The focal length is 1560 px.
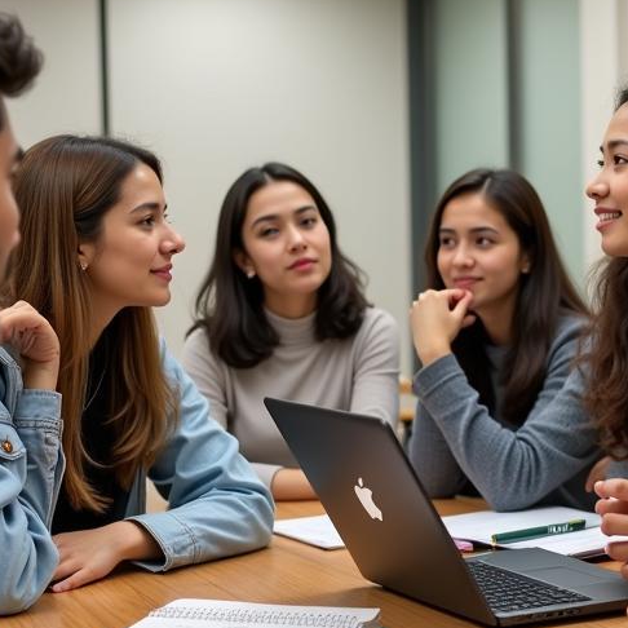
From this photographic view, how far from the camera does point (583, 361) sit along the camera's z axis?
2767mm

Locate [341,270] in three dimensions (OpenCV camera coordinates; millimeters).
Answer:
(66, -102, 3701)

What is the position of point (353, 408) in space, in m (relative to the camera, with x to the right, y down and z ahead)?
(0.09, 0.21, 3.51)

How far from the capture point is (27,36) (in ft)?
4.28

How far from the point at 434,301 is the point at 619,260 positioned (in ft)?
1.40

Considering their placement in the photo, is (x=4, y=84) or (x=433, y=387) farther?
(x=433, y=387)

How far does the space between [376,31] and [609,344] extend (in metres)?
5.71

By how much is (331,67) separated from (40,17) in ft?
4.84

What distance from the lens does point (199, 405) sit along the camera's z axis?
102 inches

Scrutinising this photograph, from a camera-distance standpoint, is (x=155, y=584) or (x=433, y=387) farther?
(x=433, y=387)

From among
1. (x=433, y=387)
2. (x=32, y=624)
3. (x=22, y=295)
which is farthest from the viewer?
(x=433, y=387)

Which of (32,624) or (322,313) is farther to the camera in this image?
(322,313)

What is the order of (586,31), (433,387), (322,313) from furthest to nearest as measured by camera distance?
1. (586,31)
2. (322,313)
3. (433,387)

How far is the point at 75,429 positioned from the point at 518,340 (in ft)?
3.84

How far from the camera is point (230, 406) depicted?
3.58 meters

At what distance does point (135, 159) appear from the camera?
99.7 inches

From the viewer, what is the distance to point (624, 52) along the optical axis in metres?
6.15

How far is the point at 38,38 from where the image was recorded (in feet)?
24.3

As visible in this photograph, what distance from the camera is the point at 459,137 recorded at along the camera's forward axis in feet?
25.7

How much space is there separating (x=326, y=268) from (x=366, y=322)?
6.2 inches

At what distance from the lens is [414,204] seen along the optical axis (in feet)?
27.1

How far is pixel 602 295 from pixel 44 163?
982 mm

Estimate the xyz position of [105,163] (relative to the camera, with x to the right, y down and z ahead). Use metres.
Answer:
(-0.32, -0.23, 2.49)
